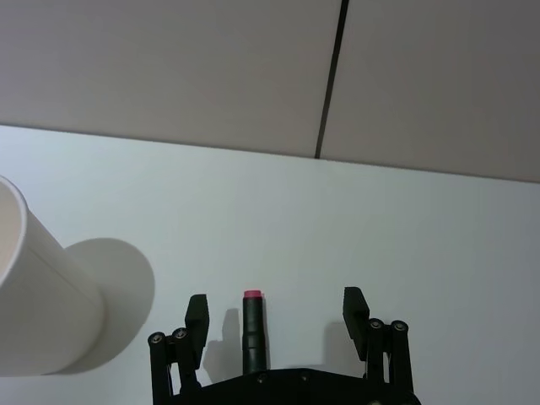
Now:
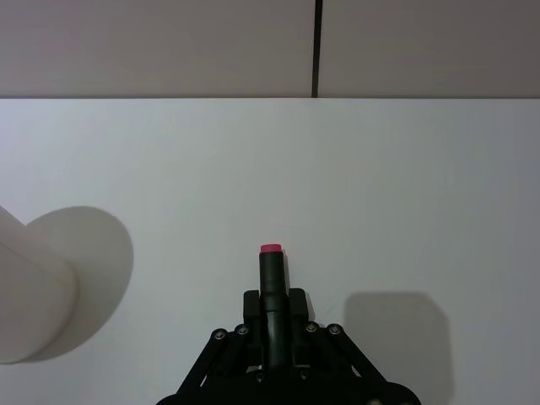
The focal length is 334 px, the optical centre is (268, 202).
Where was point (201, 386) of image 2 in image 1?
on the gripper
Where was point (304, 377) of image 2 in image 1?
on the gripper
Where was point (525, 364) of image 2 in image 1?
out of view
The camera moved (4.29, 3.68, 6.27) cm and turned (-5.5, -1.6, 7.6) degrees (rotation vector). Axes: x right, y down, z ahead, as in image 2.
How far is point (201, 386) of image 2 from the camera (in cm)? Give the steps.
Match in image 1: it moves with the camera, so can't triangulate
Depth ≈ 11.4 cm
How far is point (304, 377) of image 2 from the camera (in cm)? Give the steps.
Match in image 1: it moves with the camera, so can't triangulate
Depth ≈ 11.6 cm
